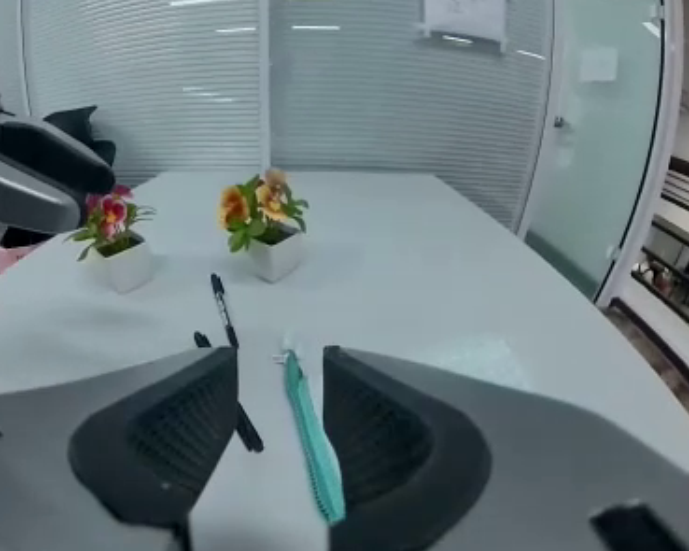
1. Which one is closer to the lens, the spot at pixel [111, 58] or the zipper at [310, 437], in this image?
The zipper at [310, 437]
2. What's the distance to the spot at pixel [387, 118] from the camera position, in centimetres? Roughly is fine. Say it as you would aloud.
Eighty-nine centimetres
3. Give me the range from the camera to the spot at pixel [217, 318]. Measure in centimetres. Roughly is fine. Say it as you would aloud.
Thirty-three centimetres
